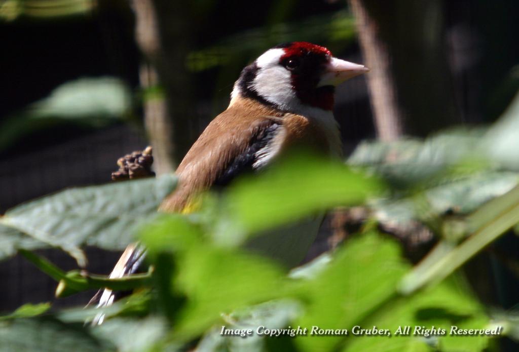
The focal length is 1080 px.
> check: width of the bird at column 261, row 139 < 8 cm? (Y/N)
Y.
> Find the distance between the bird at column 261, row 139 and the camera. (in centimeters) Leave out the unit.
34.7
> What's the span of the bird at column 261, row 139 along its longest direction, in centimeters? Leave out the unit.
11.8
